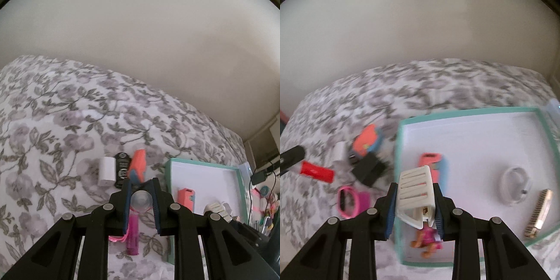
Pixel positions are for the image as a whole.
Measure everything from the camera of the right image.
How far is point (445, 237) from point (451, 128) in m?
0.194

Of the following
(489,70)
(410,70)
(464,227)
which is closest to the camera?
(464,227)

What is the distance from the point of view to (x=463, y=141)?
0.718ft

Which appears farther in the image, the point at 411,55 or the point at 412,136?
the point at 411,55

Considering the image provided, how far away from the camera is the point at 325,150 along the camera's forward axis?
28.3cm

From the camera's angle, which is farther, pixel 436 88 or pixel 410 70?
pixel 410 70

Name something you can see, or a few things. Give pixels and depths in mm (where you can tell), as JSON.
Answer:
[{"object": "tray", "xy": [557, 155]}, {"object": "white clip", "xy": [415, 190], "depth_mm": 98}, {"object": "toy pup", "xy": [427, 239], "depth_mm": 132}, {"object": "red tube", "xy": [316, 172], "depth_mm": 119}]

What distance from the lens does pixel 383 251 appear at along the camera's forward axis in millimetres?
147

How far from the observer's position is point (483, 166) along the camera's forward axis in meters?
0.189

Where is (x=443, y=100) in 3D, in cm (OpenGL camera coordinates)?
(5.2, 8.6, -27.6)

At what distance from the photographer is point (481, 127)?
8.82 inches

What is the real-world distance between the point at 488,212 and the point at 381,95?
0.352 metres

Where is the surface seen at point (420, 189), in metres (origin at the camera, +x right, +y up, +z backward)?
(0.000, -0.038, -0.098)

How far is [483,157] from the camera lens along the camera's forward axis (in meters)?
0.196

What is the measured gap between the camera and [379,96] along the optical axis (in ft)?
1.093

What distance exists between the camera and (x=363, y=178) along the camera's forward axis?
0.597 ft

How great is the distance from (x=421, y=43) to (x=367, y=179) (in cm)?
45.6

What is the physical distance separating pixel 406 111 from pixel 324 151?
0.786 ft
